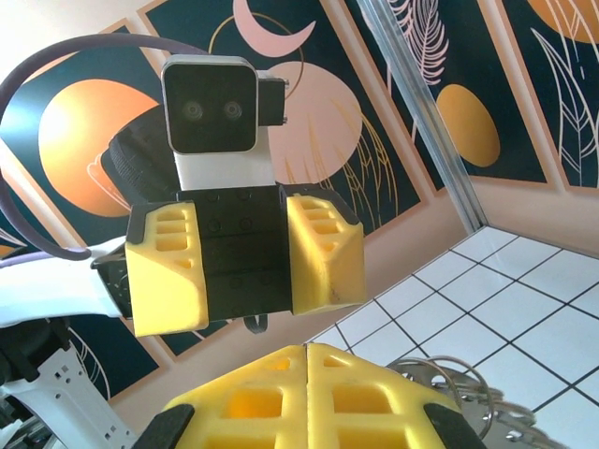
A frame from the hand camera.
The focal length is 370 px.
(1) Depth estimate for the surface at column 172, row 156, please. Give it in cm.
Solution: about 24.6cm
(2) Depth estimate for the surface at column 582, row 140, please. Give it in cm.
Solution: about 50.6cm
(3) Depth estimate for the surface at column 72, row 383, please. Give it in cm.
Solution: about 45.1cm
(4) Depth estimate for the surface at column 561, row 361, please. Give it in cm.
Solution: about 45.7cm
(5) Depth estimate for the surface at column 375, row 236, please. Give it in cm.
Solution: about 85.1cm
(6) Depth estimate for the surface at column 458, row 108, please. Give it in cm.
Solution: about 71.4cm
